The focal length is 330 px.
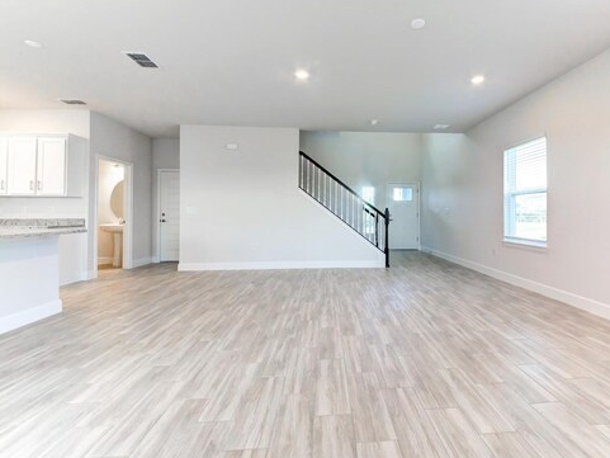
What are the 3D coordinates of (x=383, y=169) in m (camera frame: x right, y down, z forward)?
(2.33, -1.75, 9.21)

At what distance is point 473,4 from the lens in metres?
2.45

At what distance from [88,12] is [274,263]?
4.82m

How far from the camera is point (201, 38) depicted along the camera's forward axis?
3.27m

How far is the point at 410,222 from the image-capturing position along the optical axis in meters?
9.32

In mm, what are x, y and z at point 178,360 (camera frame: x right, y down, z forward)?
(-919, 974, 2616)

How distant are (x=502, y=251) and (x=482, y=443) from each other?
4.37 meters

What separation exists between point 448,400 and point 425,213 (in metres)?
7.61

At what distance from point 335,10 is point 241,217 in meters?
4.67

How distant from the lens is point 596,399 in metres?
1.78

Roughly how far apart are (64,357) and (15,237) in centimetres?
129

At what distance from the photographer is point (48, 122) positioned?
587 centimetres

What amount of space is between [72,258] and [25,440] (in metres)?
4.84

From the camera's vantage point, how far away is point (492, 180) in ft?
17.5

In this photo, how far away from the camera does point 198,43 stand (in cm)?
337

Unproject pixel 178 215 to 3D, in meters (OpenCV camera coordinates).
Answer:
(-2.88, -0.35, 8.01)

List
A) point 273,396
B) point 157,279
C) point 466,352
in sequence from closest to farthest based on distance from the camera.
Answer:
point 273,396, point 466,352, point 157,279

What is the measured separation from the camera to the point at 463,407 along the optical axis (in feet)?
5.87

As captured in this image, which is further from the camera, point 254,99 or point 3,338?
point 254,99

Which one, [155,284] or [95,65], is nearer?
[95,65]

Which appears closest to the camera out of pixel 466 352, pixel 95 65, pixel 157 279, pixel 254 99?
pixel 466 352

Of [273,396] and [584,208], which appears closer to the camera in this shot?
[273,396]

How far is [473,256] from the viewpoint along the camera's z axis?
606cm
